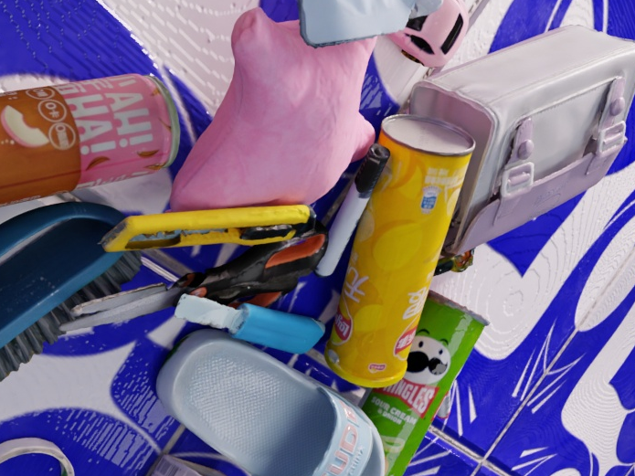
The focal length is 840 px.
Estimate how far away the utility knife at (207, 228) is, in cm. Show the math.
Opposite edges: (108, 232), (314, 222)
True size parallel to the image plane ≈ 12.6 cm
Size in pixels = √((314 - 108)² + (232 - 222)²) = 206 px
Distance from the camera = focal length × true size / size in pixels = 840 × 12.6 / 206 = 51.4 cm
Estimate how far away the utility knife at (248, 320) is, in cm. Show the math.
Opposite edges: (175, 307), (319, 340)
True size parallel to the image plane ≈ 10.7 cm
Size in pixels = √((319 - 175)² + (340 - 307)²) = 148 px
Distance from the camera = focal length × true size / size in pixels = 840 × 10.7 / 148 = 60.7 cm
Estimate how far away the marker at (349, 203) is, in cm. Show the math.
Opposite edges: (383, 146), (318, 275)
True size parallel to the image plane ≈ 10.8 cm
Size in pixels = √((383 - 318)² + (275 - 146)²) = 144 px
Distance from the camera = focal length × true size / size in pixels = 840 × 10.8 / 144 = 63.0 cm
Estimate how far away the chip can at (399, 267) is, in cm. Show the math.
Opposite edges: (433, 119), (366, 388)
True size parallel to the image plane ≈ 21.8 cm
Size in pixels = √((433 - 366)² + (388 - 119)²) = 277 px
Distance from the camera = focal length × true size / size in pixels = 840 × 21.8 / 277 = 66.1 cm
